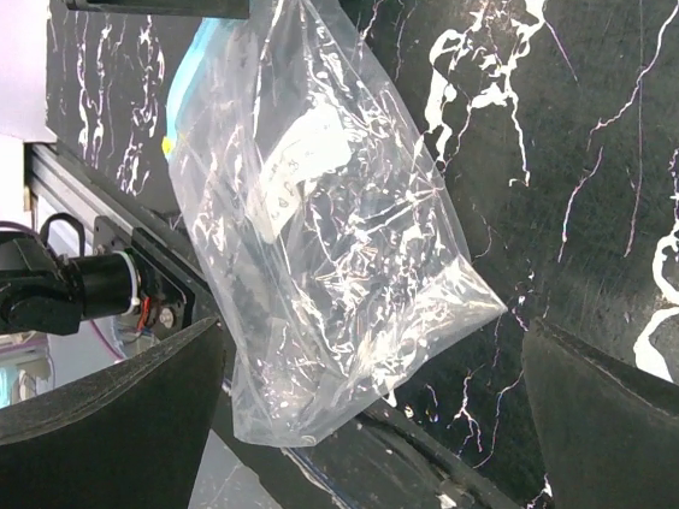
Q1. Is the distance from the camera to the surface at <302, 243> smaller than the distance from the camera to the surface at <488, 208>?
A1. No.

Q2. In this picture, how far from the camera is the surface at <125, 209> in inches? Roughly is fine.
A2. It's roughly 22in from the lens.

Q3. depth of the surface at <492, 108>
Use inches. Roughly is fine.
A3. About 10in.

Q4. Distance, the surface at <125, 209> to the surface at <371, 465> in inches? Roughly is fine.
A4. Approximately 15in.

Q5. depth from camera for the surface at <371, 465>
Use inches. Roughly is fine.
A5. It's about 14in away.

